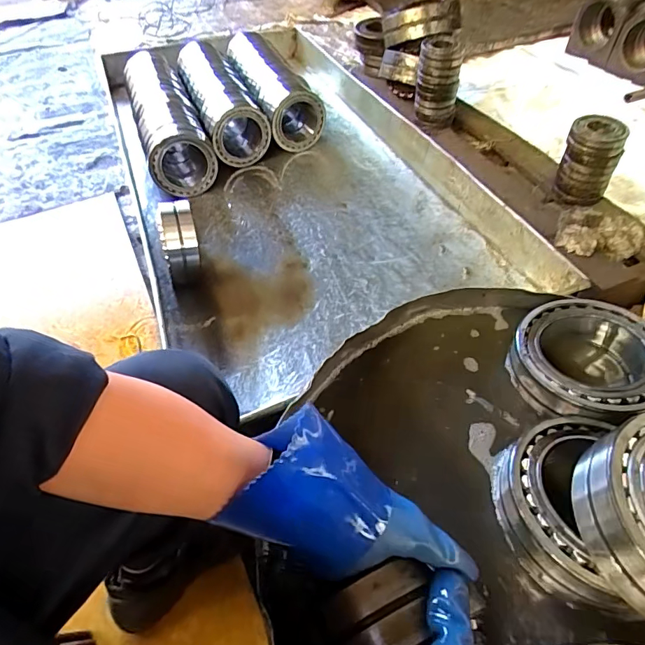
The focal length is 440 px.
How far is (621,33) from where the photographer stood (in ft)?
5.36

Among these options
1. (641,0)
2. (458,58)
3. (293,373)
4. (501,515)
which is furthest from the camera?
(641,0)

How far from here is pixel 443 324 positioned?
0.58 meters

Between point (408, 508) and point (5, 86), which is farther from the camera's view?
point (5, 86)

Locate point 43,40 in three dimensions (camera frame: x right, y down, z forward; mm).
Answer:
(-1166, -1181, 1833)

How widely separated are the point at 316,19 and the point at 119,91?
835mm

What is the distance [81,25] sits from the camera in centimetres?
188.1

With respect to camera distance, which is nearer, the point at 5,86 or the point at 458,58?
the point at 458,58

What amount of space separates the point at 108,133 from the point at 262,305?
987 millimetres

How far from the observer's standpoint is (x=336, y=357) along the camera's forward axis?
532 millimetres

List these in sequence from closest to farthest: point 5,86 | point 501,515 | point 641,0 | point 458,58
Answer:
point 501,515 → point 458,58 → point 641,0 → point 5,86

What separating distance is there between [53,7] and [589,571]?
286.5 cm

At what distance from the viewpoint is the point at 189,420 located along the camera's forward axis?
33.6 centimetres

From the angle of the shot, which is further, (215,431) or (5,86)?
(5,86)

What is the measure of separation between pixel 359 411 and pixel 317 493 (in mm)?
202

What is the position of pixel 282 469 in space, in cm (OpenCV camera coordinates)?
(-2.9, 10.4, 31.1)

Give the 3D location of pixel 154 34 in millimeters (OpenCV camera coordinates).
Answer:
(-689, -1179, 1795)

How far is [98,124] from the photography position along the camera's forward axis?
1.49 m

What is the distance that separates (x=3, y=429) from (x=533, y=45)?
213.3 cm

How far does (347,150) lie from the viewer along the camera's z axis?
4.022 ft

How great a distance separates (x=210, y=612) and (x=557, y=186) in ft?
3.70

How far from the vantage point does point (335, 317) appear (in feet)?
2.83

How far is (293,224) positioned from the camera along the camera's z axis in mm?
1029
